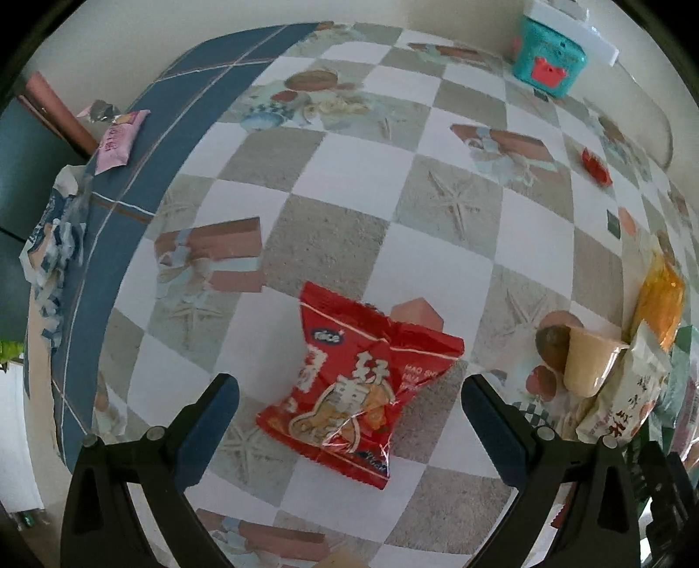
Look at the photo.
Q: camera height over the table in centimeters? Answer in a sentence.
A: The camera is at 14.0 centimetres.
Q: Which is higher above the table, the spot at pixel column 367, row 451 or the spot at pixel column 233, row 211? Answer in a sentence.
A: It's the spot at pixel column 367, row 451.
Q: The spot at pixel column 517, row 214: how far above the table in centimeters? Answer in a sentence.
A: It's 0.0 centimetres up.
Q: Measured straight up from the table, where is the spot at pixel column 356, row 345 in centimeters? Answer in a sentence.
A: It's 3.2 centimetres up.
